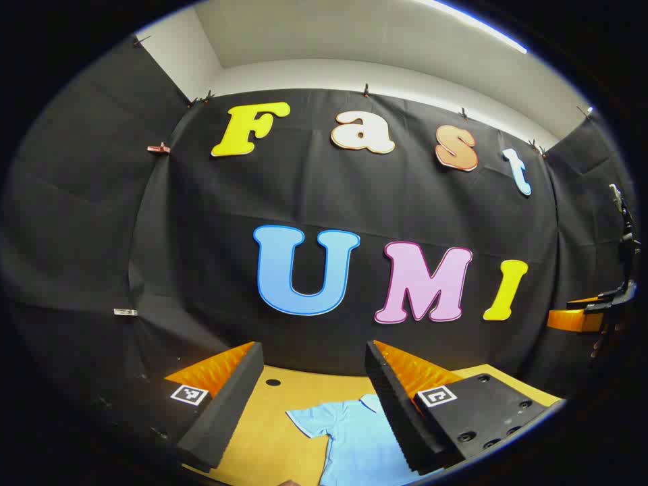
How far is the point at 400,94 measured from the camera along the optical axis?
30.62 inches

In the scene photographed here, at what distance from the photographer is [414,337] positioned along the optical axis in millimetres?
669

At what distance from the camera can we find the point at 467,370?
664mm

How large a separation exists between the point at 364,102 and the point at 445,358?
4.219 feet

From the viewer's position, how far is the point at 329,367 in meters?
0.71

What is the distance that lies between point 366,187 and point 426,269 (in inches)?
14.71

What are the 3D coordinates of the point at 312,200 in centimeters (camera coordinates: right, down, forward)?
(-3.5, -15.7, 68.1)

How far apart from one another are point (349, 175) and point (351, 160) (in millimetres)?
69

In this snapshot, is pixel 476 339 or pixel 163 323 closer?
pixel 163 323

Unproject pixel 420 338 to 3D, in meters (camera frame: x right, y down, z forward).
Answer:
(0.359, 0.397, 0.669)

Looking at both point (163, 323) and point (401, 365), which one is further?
point (163, 323)

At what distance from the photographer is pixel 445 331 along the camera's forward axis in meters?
0.67

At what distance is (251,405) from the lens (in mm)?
449

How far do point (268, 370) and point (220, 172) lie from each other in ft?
2.94

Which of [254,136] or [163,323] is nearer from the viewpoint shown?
[163,323]

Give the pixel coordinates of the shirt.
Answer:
(350, 432)

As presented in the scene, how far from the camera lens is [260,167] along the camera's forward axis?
0.69 m

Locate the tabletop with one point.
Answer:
(270, 432)

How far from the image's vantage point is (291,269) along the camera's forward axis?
658 mm
